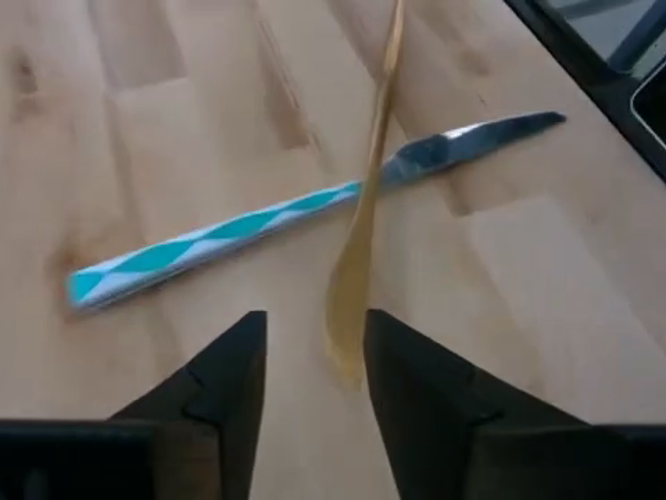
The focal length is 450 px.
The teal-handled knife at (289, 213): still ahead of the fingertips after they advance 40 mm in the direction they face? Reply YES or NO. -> YES
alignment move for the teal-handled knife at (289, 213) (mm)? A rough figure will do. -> Slide 7 mm left and 11 mm up.
